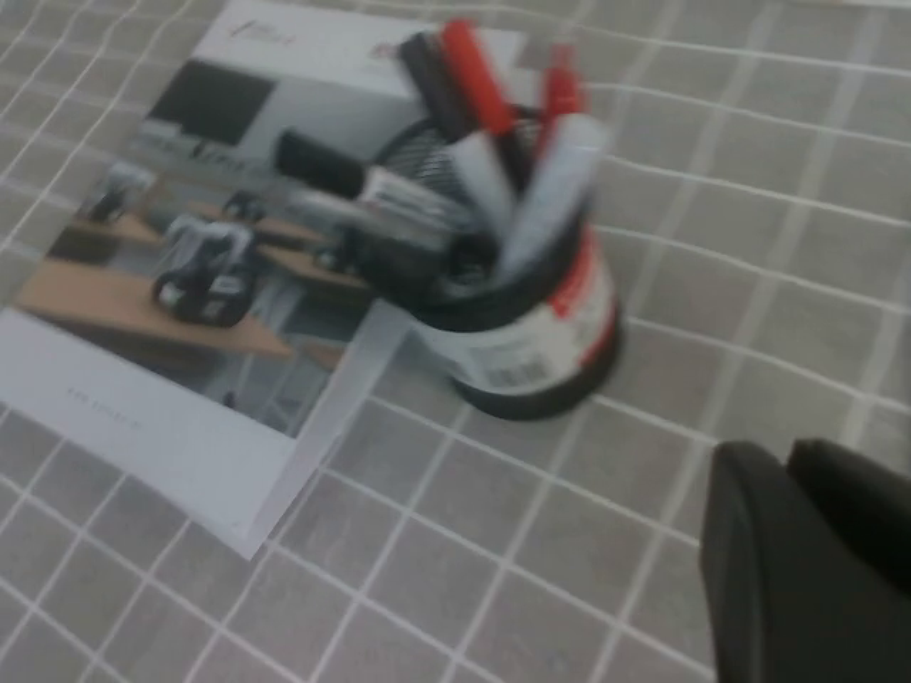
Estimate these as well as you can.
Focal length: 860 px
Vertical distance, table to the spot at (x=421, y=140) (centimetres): 9
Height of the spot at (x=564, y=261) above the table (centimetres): 8
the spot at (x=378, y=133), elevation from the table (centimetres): 2
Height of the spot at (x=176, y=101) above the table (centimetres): 2
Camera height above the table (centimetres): 32
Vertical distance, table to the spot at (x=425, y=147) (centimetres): 9
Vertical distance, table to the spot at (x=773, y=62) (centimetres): 0
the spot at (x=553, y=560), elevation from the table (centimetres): 0
